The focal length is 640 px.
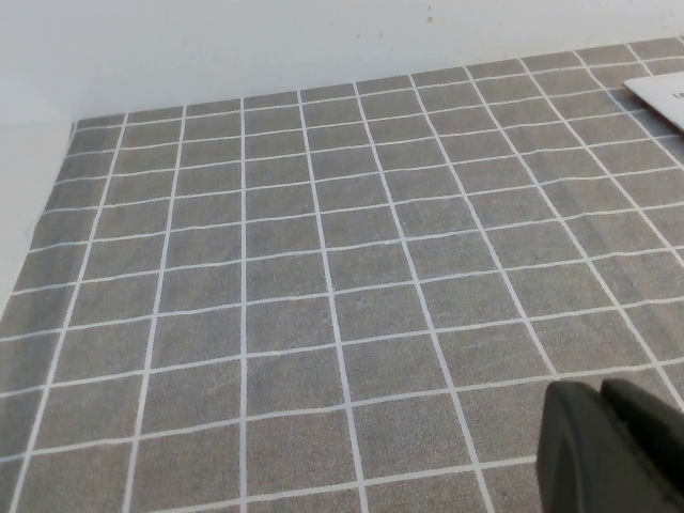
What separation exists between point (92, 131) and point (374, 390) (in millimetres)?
366

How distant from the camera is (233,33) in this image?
0.528m

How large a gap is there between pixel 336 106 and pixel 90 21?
0.203m

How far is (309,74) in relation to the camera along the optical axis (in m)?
0.562

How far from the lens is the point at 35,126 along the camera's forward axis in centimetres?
55.0

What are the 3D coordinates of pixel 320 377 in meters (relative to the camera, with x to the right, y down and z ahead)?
(-0.012, 0.058, 0.315)

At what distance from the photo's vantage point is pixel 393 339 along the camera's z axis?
0.330 metres

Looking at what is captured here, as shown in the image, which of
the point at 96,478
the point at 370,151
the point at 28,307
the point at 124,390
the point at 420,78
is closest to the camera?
the point at 96,478

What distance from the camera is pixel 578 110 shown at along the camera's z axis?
0.500 m

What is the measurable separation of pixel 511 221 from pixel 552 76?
0.212 meters

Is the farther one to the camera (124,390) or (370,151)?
(370,151)

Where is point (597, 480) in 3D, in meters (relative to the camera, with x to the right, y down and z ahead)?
(0.033, 0.029, 0.084)

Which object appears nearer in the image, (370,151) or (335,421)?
(335,421)

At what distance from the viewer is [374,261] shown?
14.97 inches

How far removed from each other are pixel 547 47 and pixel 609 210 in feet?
0.783

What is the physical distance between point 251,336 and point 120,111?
1.025ft

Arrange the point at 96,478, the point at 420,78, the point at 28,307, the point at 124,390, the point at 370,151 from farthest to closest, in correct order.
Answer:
the point at 420,78
the point at 370,151
the point at 28,307
the point at 124,390
the point at 96,478

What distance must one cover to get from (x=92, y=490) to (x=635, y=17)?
563mm

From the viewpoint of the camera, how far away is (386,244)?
392mm

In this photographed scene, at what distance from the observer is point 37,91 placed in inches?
21.14

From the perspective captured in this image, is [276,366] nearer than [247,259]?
Yes

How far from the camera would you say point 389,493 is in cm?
26.5

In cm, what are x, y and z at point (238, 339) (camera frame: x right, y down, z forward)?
(-5.6, 4.3, 34.0)
